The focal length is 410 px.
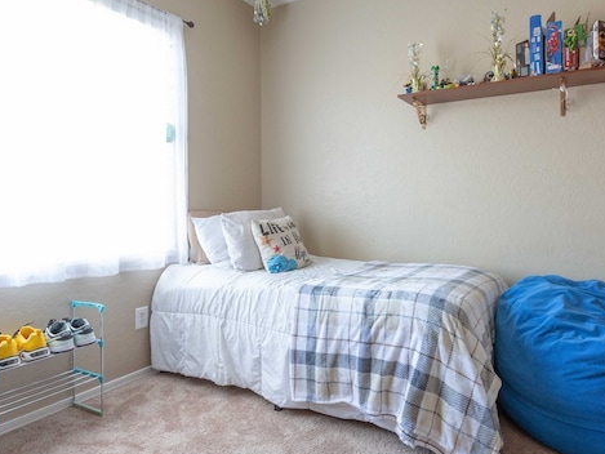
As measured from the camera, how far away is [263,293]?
2.07 m

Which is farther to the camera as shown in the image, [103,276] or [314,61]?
[314,61]

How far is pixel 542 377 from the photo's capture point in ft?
4.95

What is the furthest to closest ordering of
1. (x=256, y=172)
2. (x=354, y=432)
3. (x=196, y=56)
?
(x=256, y=172) > (x=196, y=56) > (x=354, y=432)

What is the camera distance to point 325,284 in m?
1.94

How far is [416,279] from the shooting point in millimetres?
1939

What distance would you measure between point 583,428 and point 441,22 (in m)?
2.38

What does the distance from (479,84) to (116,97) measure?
1980 mm

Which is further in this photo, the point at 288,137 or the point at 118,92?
the point at 288,137

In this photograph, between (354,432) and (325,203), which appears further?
(325,203)

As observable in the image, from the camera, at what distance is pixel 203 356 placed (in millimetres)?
2270

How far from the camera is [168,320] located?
2431mm

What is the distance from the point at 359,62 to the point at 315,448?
245 centimetres

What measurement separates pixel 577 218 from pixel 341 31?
2030 millimetres

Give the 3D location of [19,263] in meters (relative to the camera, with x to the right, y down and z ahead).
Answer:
(-1.24, 0.17, 1.94)

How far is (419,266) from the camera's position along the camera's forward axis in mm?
2344

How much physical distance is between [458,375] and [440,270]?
81 centimetres

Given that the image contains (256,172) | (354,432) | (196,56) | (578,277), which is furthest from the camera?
(256,172)

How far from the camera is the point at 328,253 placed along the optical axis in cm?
309

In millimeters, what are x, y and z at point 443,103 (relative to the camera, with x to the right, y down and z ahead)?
(915, -796, 2579)

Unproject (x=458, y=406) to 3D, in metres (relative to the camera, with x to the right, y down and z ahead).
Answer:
(0.58, 0.67, 1.43)

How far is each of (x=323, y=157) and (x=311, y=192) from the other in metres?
0.28

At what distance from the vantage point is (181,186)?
263 centimetres
